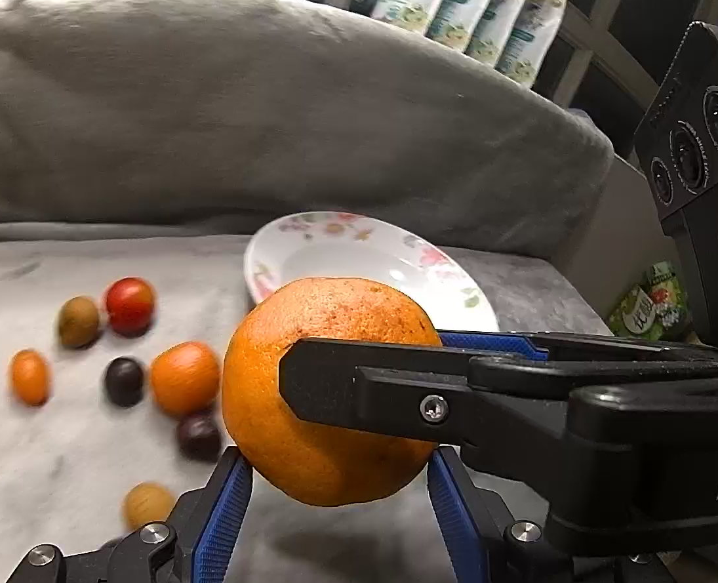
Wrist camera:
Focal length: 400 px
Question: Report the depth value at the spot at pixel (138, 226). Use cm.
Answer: Along the camera's viewing axis, the spot at pixel (138, 226) is 28.3 centimetres out.

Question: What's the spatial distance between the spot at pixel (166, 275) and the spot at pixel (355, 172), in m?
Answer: As the crow flies, the spot at pixel (166, 275) to the spot at pixel (355, 172) is 0.169 metres.

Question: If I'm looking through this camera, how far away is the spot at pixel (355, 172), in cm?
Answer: In this image, the depth of the spot at pixel (355, 172) is roughly 32.5 centimetres.

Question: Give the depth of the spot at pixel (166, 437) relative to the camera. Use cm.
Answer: Along the camera's viewing axis, the spot at pixel (166, 437) is 16.7 centimetres out.

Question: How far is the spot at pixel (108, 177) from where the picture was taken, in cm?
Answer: Relative to the camera, the spot at pixel (108, 177) sits at a depth of 24.4 centimetres.

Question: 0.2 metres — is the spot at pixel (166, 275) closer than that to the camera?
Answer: no

